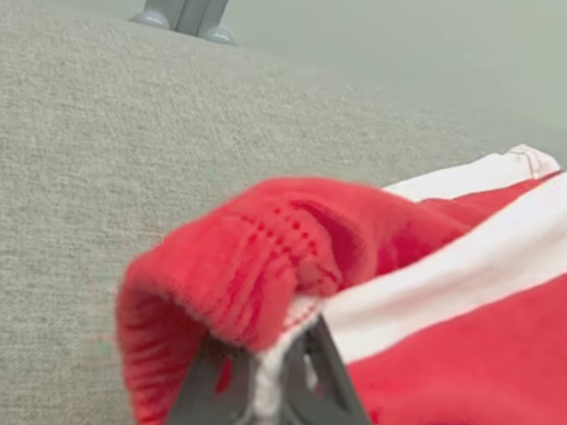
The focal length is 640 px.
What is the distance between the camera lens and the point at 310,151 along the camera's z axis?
26.8 centimetres

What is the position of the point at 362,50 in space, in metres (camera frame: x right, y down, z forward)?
(0.083, -0.171, 0.704)

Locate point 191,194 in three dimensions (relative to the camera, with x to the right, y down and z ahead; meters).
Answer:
(-0.031, -0.006, 0.213)

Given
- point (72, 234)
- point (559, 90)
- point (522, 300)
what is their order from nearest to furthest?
point (522, 300), point (72, 234), point (559, 90)

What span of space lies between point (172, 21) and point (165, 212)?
47.0 centimetres

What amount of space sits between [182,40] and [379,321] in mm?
226

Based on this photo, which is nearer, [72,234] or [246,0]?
[72,234]

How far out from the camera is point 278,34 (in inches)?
26.23

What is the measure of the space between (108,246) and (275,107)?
132mm

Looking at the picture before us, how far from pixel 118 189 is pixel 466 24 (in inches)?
23.73

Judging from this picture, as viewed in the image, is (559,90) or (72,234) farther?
(559,90)

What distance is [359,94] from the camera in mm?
346

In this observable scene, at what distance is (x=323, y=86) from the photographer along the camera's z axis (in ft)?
1.095

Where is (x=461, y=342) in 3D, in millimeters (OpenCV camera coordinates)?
(39, 29, 140)

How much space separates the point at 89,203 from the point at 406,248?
0.327 ft

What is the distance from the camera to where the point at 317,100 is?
31.3 centimetres

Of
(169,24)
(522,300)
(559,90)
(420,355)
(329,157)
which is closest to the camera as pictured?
(420,355)

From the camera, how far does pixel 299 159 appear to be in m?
0.259

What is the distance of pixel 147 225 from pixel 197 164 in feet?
0.140

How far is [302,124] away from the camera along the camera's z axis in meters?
0.286

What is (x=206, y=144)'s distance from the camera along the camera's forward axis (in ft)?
0.789

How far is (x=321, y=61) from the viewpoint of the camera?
70.1 cm
